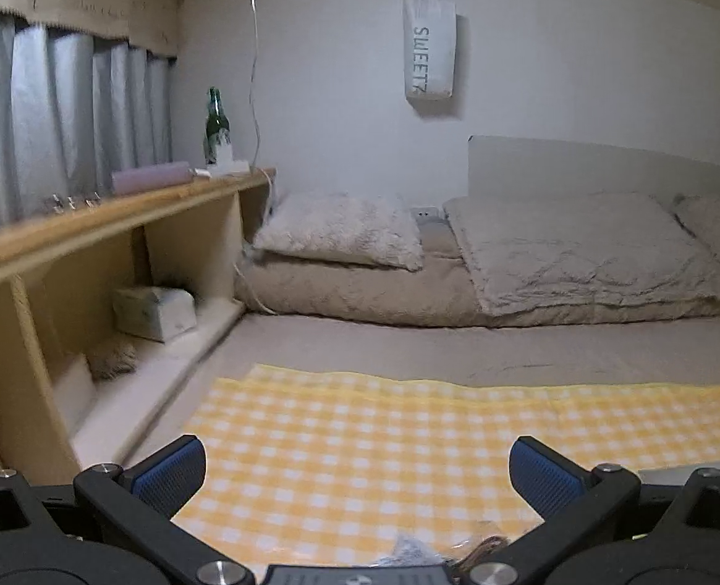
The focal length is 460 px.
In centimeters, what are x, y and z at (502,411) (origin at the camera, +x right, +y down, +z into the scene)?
(21.2, 17.4, 64.6)

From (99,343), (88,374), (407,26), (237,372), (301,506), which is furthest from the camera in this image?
(407,26)

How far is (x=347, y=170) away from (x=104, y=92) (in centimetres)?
70.2

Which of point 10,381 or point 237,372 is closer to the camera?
point 10,381

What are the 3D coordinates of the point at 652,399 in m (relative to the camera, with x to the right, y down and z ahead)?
(0.477, 0.163, 0.624)

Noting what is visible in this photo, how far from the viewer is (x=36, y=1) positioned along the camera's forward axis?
1.891 feet

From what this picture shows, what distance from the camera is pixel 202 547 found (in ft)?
0.211

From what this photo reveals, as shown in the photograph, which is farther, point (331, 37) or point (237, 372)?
point (331, 37)

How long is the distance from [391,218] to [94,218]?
706 mm

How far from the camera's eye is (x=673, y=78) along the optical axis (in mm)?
1112

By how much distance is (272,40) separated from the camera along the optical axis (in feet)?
3.878

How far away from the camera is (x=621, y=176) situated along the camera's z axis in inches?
48.31

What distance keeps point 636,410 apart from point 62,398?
818 mm

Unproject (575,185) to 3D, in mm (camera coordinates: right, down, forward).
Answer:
(642, -332, 1250)

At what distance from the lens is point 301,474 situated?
1.651 ft

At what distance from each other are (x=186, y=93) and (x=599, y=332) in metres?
1.290

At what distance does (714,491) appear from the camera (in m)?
0.069

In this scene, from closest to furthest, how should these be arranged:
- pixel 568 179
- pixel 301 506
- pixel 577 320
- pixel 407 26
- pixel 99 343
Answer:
pixel 301 506, pixel 99 343, pixel 577 320, pixel 407 26, pixel 568 179

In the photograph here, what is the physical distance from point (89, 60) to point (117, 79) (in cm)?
11.5

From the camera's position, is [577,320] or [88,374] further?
[577,320]

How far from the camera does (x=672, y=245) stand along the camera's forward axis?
991 millimetres

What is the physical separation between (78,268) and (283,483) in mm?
567

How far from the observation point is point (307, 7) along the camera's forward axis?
1.145m
